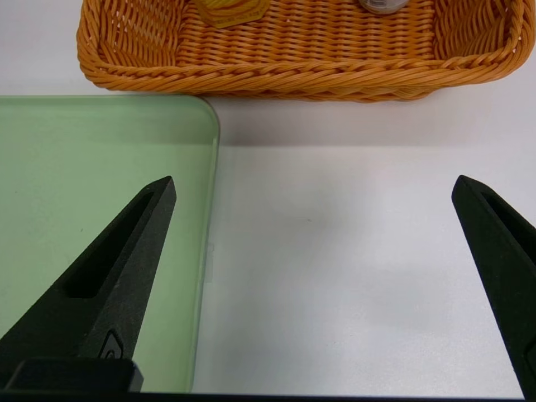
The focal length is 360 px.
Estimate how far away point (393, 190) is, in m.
0.289
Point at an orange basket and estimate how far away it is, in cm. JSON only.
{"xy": [321, 52], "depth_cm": 31.3}
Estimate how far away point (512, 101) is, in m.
0.294
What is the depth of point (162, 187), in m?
0.108
